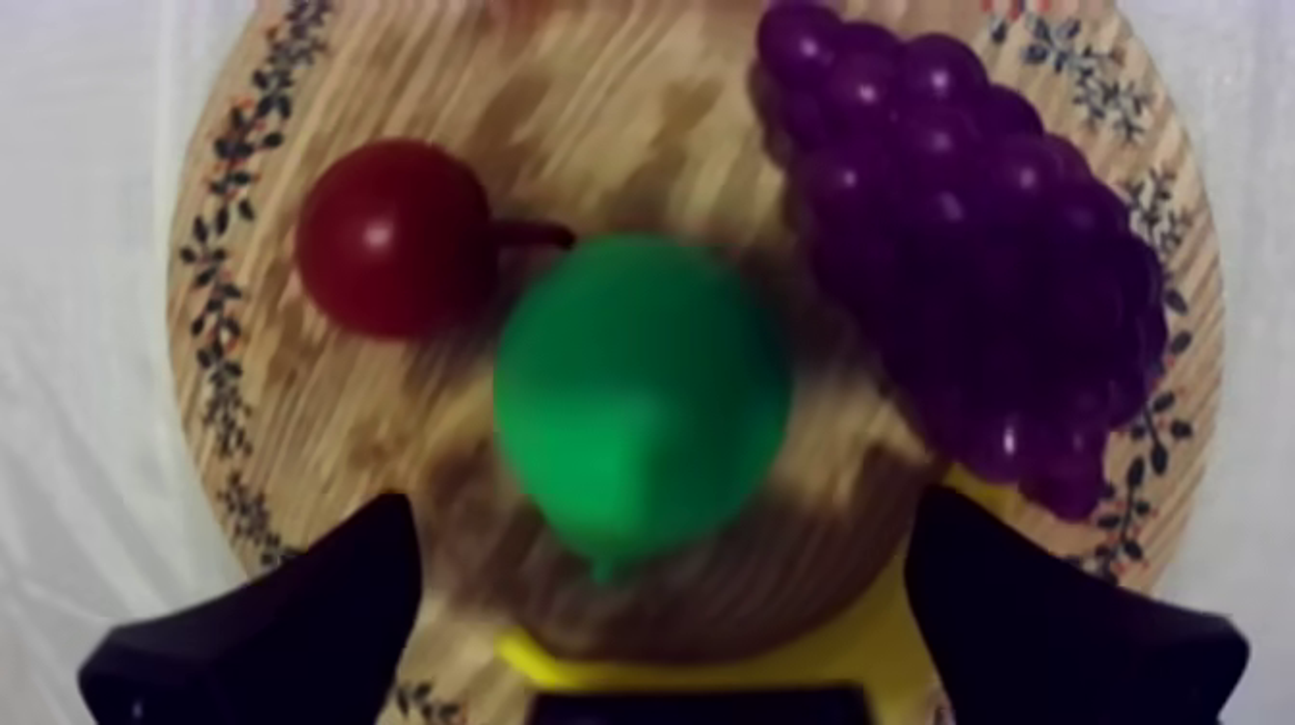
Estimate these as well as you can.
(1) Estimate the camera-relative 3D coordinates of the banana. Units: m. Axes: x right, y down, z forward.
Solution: [0.038, 0.086, 0.212]
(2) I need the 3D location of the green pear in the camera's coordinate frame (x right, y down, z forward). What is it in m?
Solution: [-0.001, 0.006, 0.137]
